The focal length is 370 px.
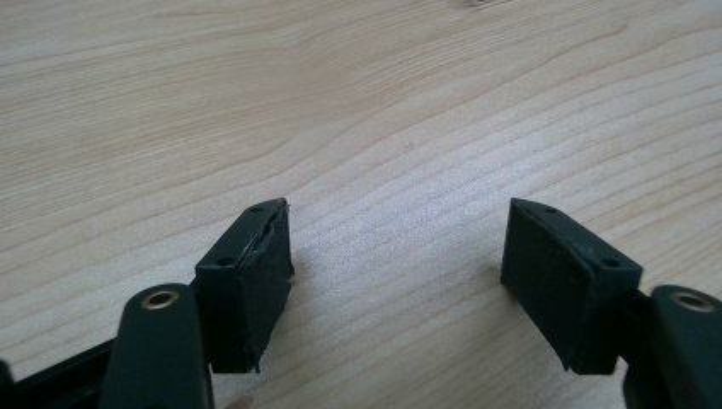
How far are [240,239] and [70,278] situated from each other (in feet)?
0.23

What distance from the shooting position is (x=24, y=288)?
0.346 ft

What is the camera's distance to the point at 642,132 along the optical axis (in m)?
0.13

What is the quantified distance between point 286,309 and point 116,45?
0.467 ft

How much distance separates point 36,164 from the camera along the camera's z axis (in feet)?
0.42

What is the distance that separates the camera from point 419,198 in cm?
12.0

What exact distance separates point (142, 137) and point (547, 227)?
134 millimetres

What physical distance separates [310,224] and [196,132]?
58 millimetres

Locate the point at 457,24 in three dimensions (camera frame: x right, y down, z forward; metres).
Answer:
(0.043, -0.080, 0.164)

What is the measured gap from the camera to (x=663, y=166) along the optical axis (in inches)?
4.94

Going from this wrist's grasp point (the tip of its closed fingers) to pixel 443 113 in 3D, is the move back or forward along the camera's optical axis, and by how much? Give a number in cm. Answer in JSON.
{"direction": "forward", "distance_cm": 2.4}

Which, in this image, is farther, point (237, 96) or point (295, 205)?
point (237, 96)

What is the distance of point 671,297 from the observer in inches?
2.34

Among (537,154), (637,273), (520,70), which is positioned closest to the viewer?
(637,273)

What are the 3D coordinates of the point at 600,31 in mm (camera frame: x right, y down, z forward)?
(105, -76, 161)

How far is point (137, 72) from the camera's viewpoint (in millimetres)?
151

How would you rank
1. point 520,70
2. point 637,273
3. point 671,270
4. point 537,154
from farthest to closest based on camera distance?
point 520,70
point 537,154
point 671,270
point 637,273

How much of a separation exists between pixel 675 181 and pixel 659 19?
0.09m

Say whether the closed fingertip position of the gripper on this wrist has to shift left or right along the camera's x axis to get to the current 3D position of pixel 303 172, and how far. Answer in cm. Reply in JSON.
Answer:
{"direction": "left", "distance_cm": 2.9}

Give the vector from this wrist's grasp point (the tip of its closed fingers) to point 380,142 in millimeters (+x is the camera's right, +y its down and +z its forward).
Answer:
(-3, -30, 18)

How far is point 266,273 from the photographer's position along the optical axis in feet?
0.25

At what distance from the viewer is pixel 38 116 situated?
139 millimetres

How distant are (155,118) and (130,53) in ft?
0.14

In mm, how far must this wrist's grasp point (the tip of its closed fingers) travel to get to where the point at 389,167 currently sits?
24

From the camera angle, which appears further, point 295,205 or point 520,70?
point 520,70

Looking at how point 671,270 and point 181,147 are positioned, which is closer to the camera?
point 671,270

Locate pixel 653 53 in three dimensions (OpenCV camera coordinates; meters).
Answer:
(0.122, -0.063, 0.154)
